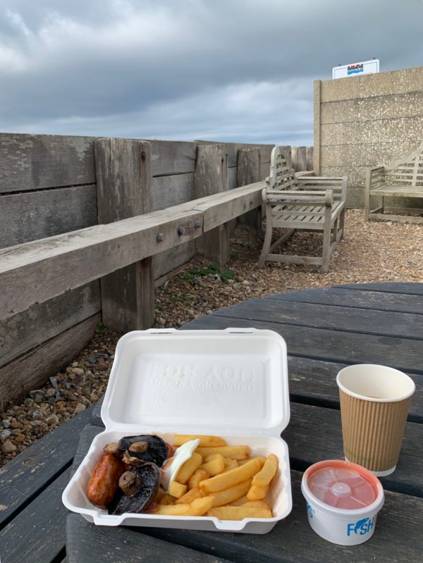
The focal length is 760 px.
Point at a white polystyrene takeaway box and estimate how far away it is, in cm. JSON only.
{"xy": [195, 404], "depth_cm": 92.3}
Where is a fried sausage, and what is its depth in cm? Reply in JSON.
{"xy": [105, 480], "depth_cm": 77.3}
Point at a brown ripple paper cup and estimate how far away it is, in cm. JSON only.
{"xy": [373, 414], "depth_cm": 79.7}
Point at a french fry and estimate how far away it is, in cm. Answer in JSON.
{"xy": [239, 512], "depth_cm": 74.1}
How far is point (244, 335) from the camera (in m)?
1.028
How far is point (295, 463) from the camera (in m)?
0.855
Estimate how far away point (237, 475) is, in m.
0.773
